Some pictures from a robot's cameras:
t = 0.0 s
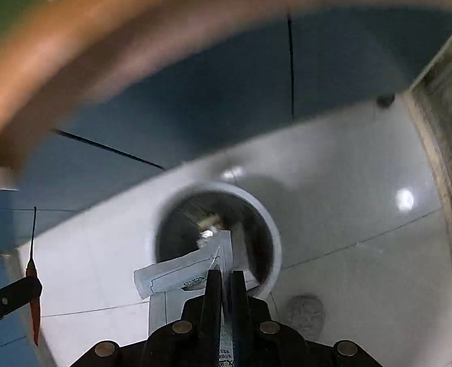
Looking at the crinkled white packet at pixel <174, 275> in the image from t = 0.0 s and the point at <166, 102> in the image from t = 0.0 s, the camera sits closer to the crinkled white packet at pixel <174, 275> in the image from t = 0.0 s.
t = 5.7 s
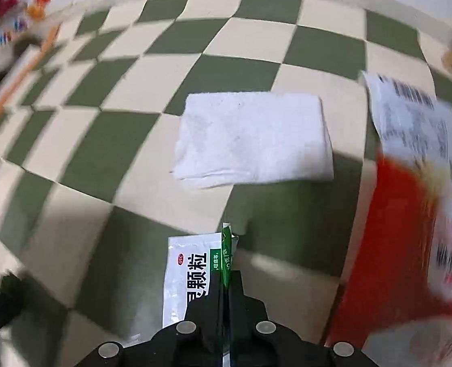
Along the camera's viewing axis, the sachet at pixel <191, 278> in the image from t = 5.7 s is 0.12 m out.
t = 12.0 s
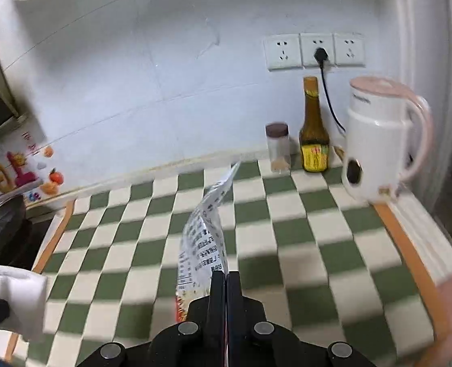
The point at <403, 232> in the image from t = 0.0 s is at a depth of 0.56 m.
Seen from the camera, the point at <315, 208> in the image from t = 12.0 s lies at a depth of 0.52 m.
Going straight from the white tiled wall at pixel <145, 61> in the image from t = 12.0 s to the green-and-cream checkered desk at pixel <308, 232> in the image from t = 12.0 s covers 0.55 m.
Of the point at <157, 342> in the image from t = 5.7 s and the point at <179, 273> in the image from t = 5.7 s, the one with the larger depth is the point at <179, 273> in the image from t = 5.7 s.
